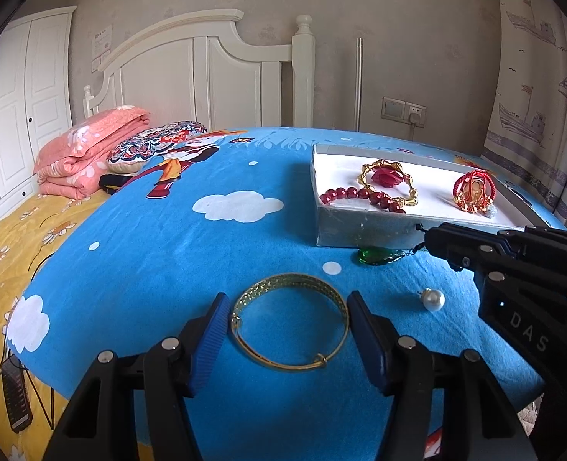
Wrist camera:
distance the point at [339, 315] and the pearl earring at [433, 300]
Measure in millimetres. Tell me briefly. It's about 58 mm.
what is distance of the pearl earring at [433, 300] to the camera
Measure in millimetres. Tell me briefly. 114 mm or so.
Which is closer: the point at [484, 200], the patterned pillow at [156, 144]? Tell me briefly. The closer one is the point at [484, 200].
which is nearer, the point at [388, 251] or the point at [261, 395]
Tell me briefly. The point at [261, 395] is closer.
How far is the point at [175, 69] from me, looking through this camera in millimetres? Tell me briefly. I'd say 816 mm.
Could you estimate how far the point at [277, 204] is from the camera in millimetres? Tell me briefly. Estimated at 224 mm.
